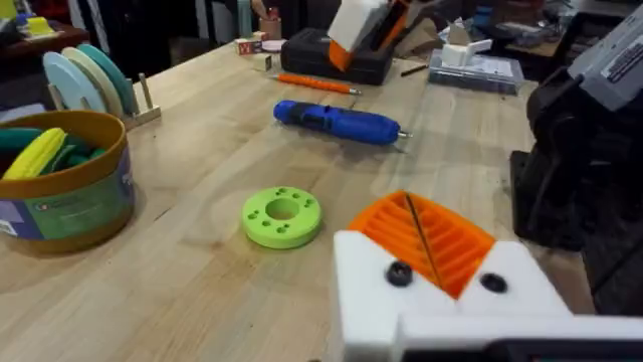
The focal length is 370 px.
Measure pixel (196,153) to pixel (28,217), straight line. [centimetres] 23.4 cm
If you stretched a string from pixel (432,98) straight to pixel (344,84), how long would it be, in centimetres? 18.5 cm
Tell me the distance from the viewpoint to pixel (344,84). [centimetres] 78.1 cm
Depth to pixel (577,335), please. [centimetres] 8.2 cm
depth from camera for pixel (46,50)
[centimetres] 128.8 cm
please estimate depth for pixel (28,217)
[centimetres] 32.2 cm
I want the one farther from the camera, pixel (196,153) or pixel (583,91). pixel (196,153)
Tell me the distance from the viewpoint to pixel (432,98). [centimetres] 74.3 cm
